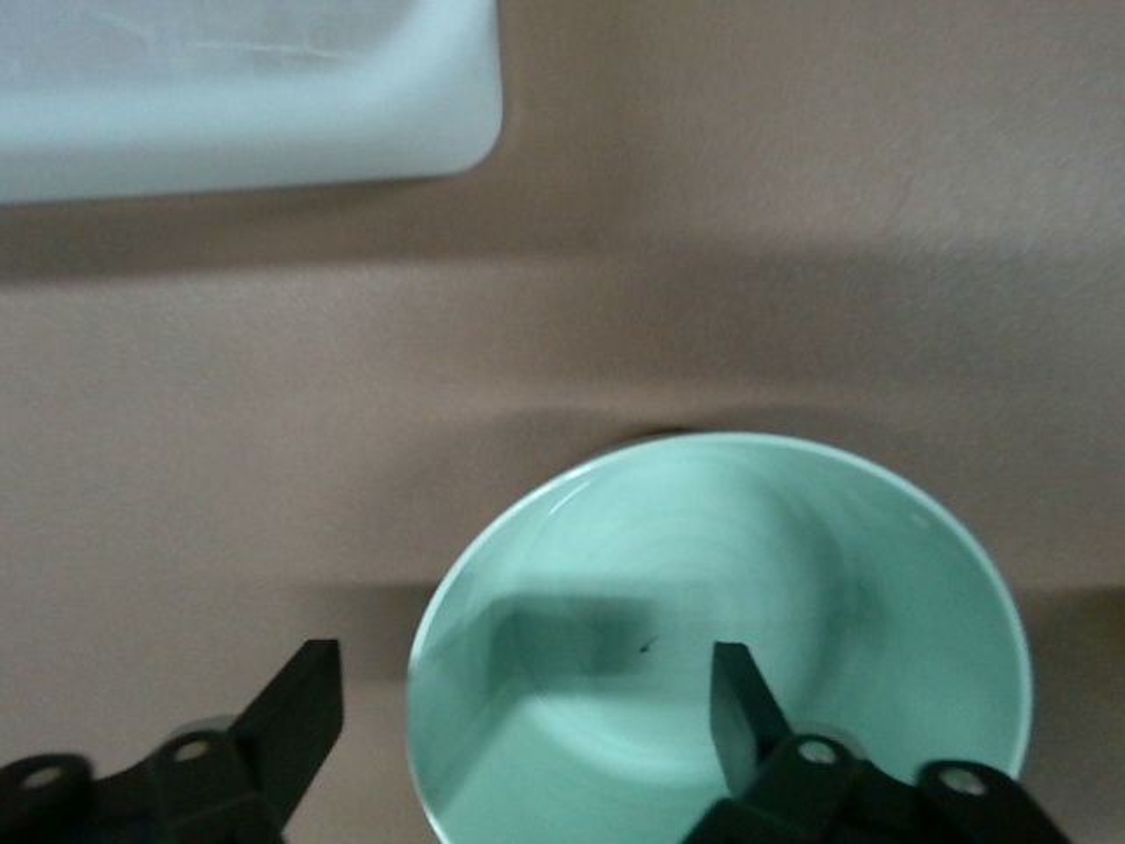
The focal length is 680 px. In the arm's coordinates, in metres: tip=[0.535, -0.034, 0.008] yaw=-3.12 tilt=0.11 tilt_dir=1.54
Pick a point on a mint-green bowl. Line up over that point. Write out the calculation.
Mint-green bowl: pixel (559, 681)
Going straight down, the gripper lands at: (527, 668)
Offset right in the image: about 0.008 m
Offset up in the image: about -0.004 m
Image right, in the arm's axes = (cos(yaw), sin(yaw)) = (cos(-3.12), sin(-3.12)) = (-1.000, -0.022)
Image up, in the arm's axes = (-sin(yaw), cos(yaw)) = (0.022, -1.000)
Move = offset right * image right + offset up * image up = 0.008 * (-1.000, -0.022) + (-0.004) * (0.022, -1.000) = (-0.008, 0.004) m
Goal = tip + move = (0.535, -0.034) + (-0.008, 0.004) = (0.527, -0.030) m
Distance to move = sqrt((-0.008)^2 + 0.004^2) = 0.009 m
Lined up to begin with (within 0.02 m)? 0.009 < 0.02, so yes
